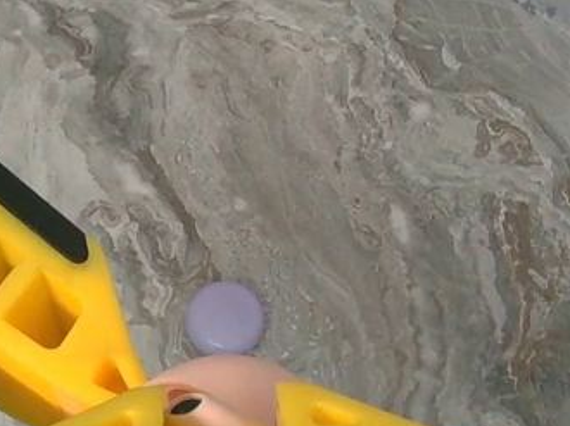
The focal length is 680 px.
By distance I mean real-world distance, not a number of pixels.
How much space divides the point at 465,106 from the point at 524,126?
0.156ft

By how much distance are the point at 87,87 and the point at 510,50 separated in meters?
0.37

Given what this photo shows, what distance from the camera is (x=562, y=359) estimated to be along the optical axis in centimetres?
44.7

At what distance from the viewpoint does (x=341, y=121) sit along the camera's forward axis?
540 millimetres

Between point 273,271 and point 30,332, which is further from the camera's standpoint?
point 273,271

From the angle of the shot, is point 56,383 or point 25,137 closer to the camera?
point 56,383

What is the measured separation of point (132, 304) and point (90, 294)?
1.101 ft

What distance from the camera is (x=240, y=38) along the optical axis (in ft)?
1.91

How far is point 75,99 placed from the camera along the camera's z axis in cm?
53.1

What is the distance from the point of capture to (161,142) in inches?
20.28

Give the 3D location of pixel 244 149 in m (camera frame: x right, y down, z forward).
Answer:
(-0.032, -0.050, 0.517)

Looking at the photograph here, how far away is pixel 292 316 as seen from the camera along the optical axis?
0.45m

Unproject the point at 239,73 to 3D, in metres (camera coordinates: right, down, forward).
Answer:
(-0.039, -0.118, 0.561)

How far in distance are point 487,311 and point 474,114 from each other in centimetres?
17.3

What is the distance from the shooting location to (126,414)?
0.08 metres

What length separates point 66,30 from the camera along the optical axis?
0.57 metres

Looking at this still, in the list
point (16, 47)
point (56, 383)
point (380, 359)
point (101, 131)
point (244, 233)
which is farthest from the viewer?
point (16, 47)

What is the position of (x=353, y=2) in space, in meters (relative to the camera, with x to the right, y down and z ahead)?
(0.062, -0.195, 0.621)

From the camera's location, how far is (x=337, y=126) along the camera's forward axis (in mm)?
537

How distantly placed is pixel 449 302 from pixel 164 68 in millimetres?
293

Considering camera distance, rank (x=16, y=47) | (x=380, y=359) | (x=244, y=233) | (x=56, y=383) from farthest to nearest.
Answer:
(x=16, y=47) → (x=244, y=233) → (x=380, y=359) → (x=56, y=383)

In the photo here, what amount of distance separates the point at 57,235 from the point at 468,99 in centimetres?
49.5

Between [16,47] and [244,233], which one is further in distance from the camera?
[16,47]
